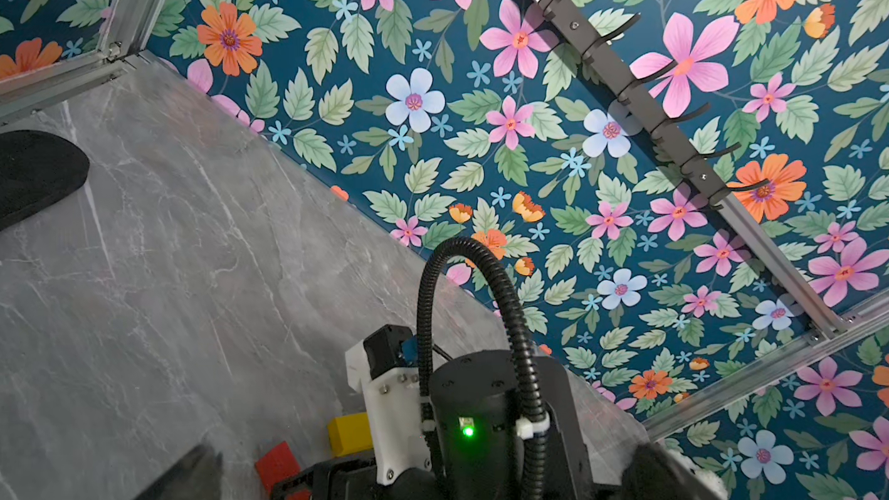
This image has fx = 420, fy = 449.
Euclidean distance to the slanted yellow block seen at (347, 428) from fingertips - 34cm.
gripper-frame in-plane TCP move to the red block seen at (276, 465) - Left: 12cm; down: 22cm.
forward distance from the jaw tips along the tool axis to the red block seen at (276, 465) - 15cm.
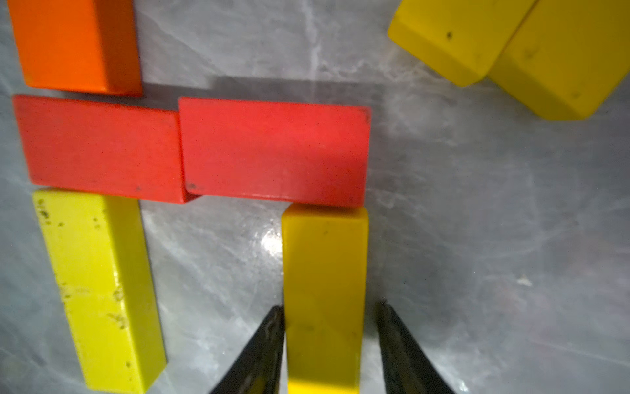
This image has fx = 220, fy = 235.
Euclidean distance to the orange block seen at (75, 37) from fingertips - 12cm.
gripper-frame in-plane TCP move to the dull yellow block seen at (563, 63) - Right: 6cm; up: 9cm.
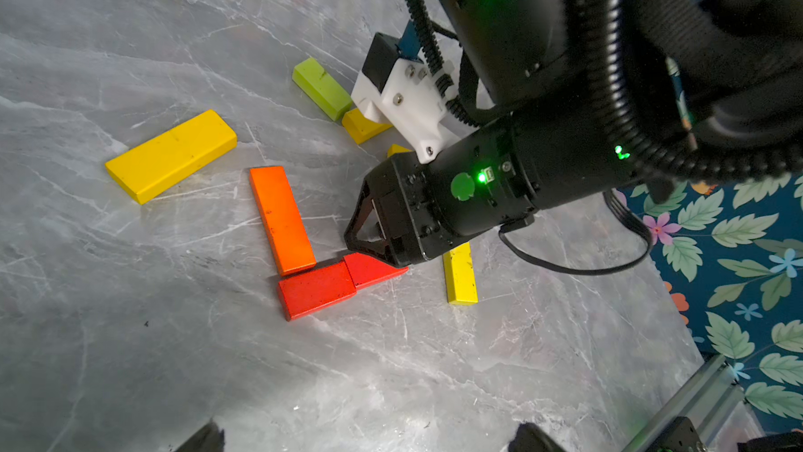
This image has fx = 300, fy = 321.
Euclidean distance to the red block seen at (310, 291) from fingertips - 16cm.
